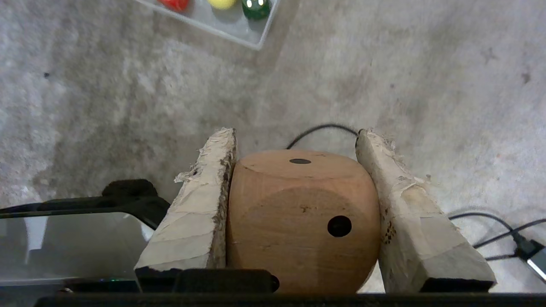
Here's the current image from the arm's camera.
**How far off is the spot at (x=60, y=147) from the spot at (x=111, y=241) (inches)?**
15.4

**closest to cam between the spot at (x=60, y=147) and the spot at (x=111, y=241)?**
spot at (x=111, y=241)

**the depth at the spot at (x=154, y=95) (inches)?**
23.1

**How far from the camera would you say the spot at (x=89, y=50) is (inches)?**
23.0

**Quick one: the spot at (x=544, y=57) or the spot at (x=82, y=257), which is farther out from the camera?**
spot at (x=544, y=57)

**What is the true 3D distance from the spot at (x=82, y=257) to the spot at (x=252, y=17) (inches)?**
19.2

